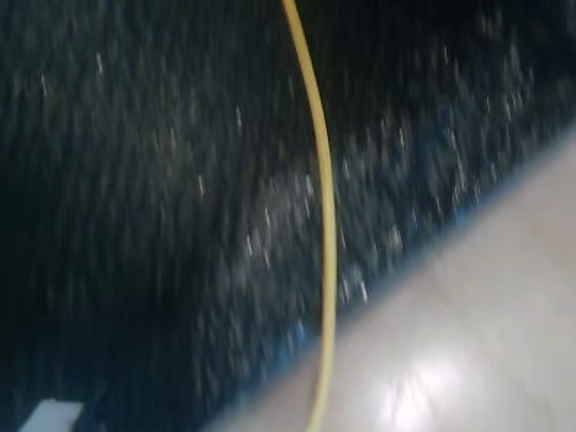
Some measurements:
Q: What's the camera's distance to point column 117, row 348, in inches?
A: About 17.3 inches from the camera.
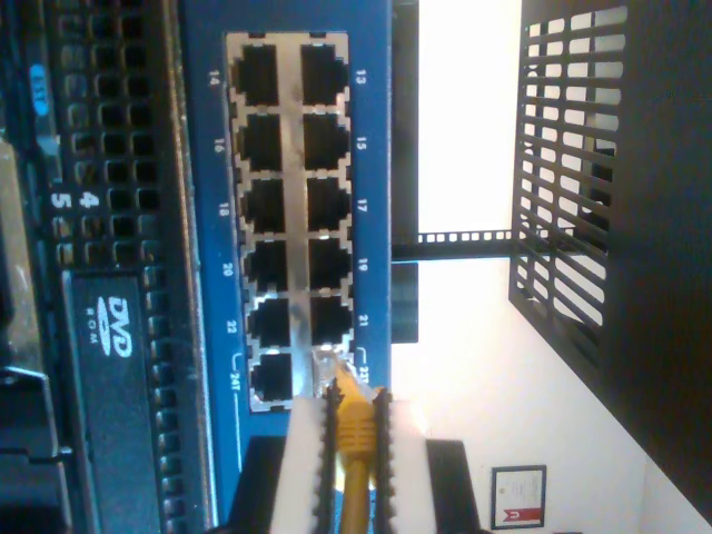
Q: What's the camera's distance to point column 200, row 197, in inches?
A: About 5.8 inches from the camera.
